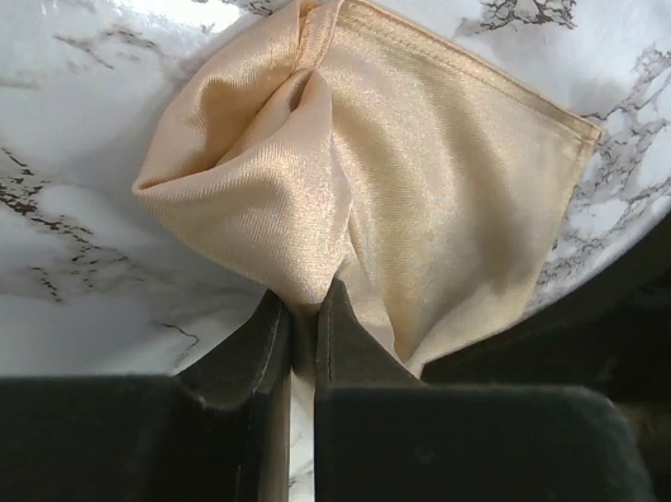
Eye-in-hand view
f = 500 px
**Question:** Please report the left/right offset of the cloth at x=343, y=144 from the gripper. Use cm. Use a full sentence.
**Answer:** Seen from the wrist camera, the cloth is offset from the fingertips by 1.0 cm to the right.

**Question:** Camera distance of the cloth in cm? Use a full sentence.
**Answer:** The depth of the cloth is 15.3 cm.

